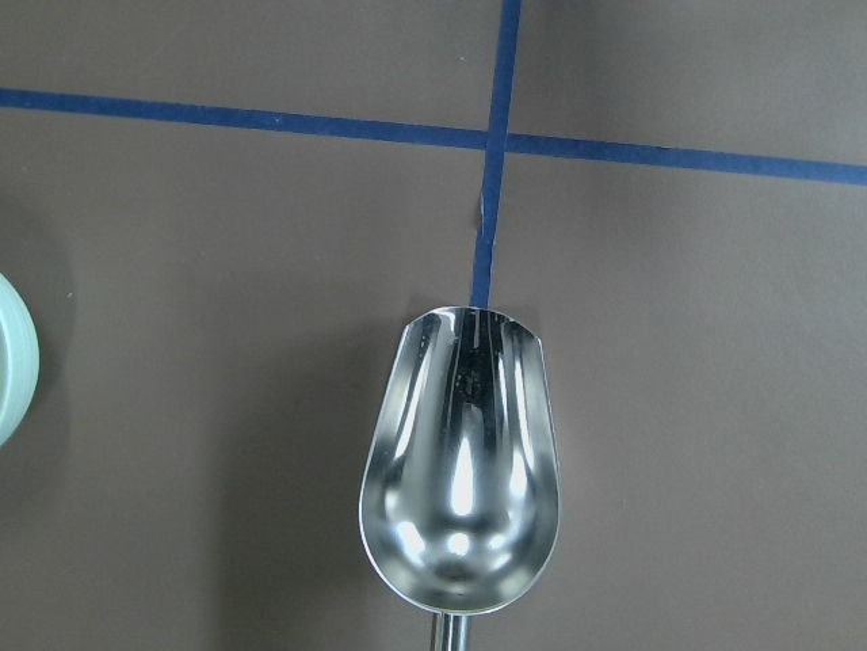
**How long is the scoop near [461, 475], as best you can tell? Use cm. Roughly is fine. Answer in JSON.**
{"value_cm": 15}

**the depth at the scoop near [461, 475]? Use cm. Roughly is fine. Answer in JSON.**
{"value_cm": 31}

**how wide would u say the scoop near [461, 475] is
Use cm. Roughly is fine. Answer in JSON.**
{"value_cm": 9}

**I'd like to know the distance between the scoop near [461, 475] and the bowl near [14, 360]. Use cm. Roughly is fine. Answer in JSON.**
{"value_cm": 24}

